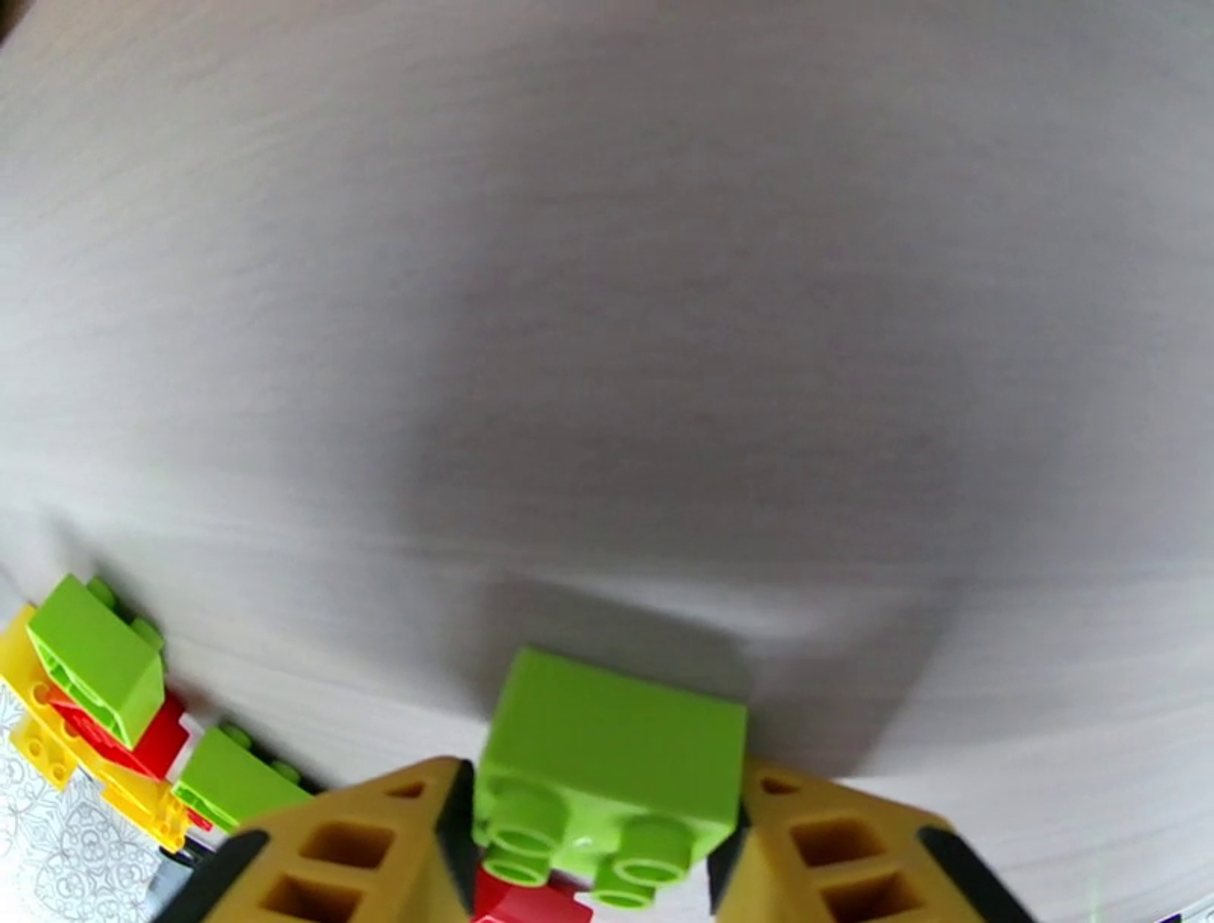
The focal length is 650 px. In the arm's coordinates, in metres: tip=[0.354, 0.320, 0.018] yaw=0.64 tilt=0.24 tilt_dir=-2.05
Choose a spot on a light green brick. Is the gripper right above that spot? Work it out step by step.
Light green brick: pixel (616, 746)
Going straight down, the gripper lands at: (617, 787)
Error right in the picture ≈ 0.001 m
Error up in the picture ≈ 0.023 m
Picture right, in the arm's axes = (cos(yaw), sin(yaw)) = (cos(0.64), sin(0.64)) = (0.802, 0.597)
Picture up, in the arm's axes = (-sin(yaw), cos(yaw)) = (-0.597, 0.802)
Move = error right × picture right + error up × picture up = 0.001 × (0.802, 0.597) + 0.023 × (-0.597, 0.802) = (-0.013, 0.019) m
Goal = tip + move = (0.354, 0.320) + (-0.013, 0.019) = (0.341, 0.339) m
Length of the move = √((-0.013)² + 0.019²) = 0.023 m
Lined up (within 0.02 m)? 0.023 ≥ 0.02, so no
